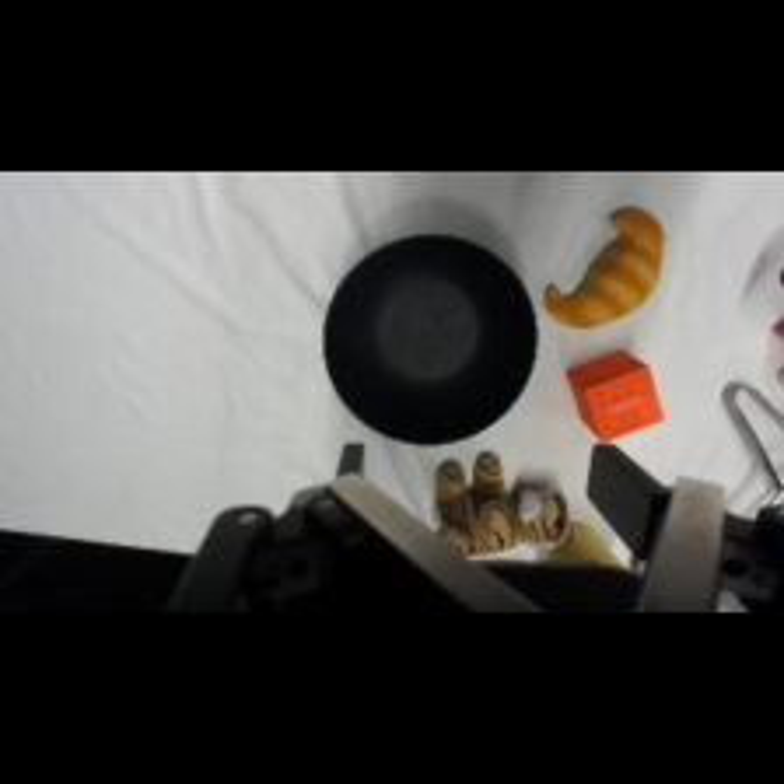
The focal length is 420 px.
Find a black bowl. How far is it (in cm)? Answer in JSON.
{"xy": [428, 341], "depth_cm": 40.2}
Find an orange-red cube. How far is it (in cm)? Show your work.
Position in the image: (617, 397)
Endpoints: (603, 357), (629, 433)
Apparent size = √((629 - 603)² + (433 - 357)²) = 80 px
Physical size ≈ 7.3 cm
Distance = focal length · physical size / apparent size = 420 · 7.3 / 80 = 38.3 cm
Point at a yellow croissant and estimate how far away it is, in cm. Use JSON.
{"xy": [624, 274], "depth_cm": 35.5}
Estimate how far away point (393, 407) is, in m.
0.398
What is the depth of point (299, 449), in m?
0.457
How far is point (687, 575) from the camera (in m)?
0.077
